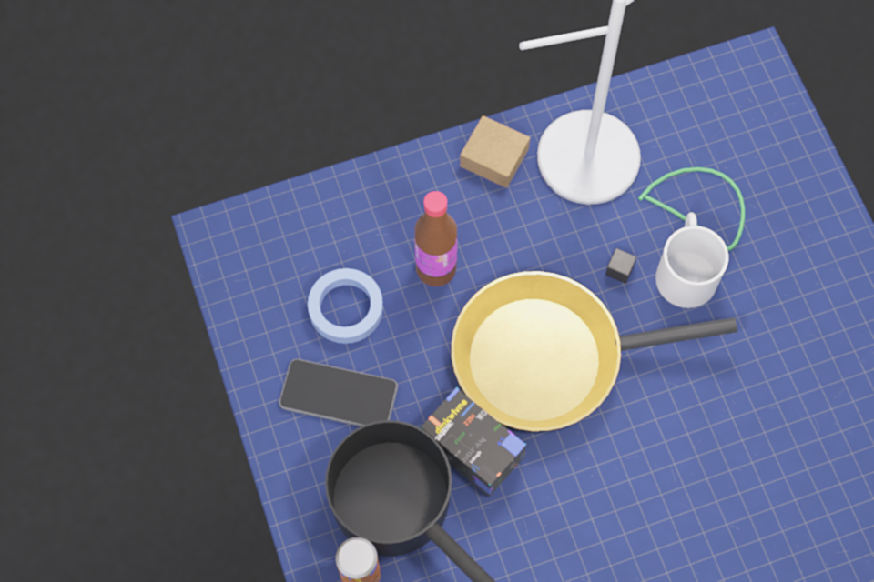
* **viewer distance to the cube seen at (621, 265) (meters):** 2.20
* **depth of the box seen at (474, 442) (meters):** 2.06
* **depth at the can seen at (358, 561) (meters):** 1.94
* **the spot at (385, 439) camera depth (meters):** 2.12
